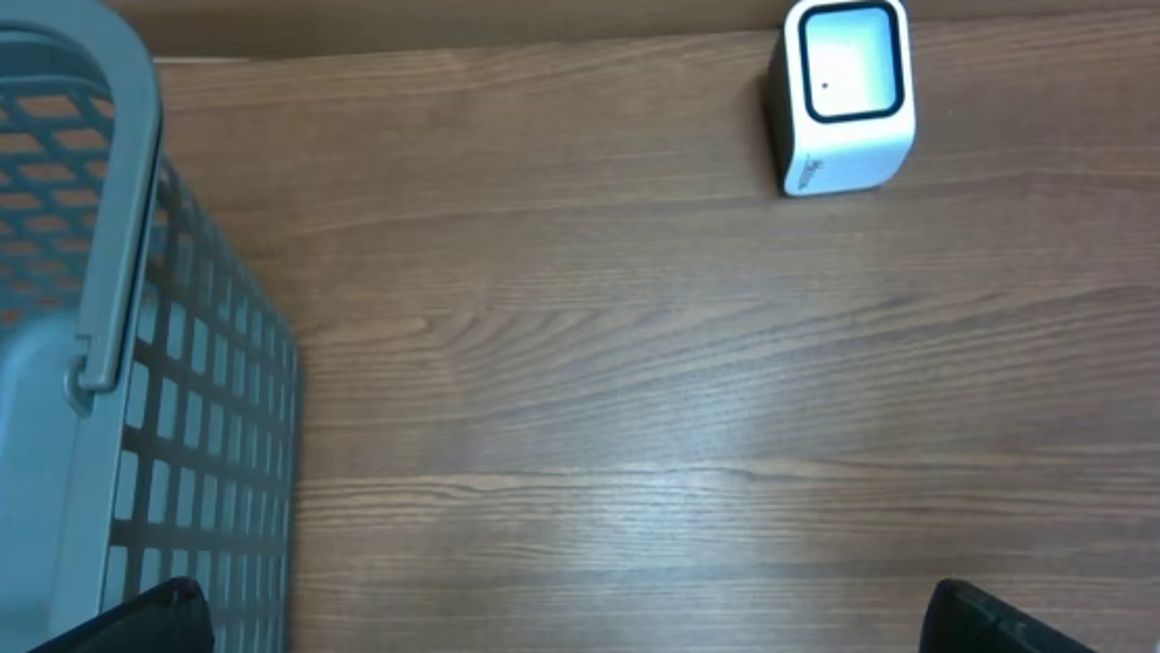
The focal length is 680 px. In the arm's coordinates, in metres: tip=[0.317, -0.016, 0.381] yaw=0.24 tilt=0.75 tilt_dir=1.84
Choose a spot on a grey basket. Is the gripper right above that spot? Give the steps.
Grey basket: at (94, 372)
Going straight down, the gripper lands at: (561, 589)
Error right in the picture ≈ -0.157 m
Error up in the picture ≈ 0.069 m
Picture right, in the arm's axes = (cos(yaw), sin(yaw)) = (cos(0.24), sin(0.24)) = (0.971, 0.238)
Picture up, in the arm's axes = (-sin(yaw), cos(yaw)) = (-0.238, 0.971)
Move = error right × picture right + error up × picture up = -0.157 × (0.971, 0.238) + 0.069 × (-0.238, 0.971) = (-0.169, 0.030) m
Target = tip + move = (0.317, -0.016) + (-0.169, 0.030) = (0.148, 0.014) m
Length of the move = √((-0.169)² + 0.030²) = 0.172 m
Lined up (within 0.02 m)? 0.172 ≥ 0.02, so no
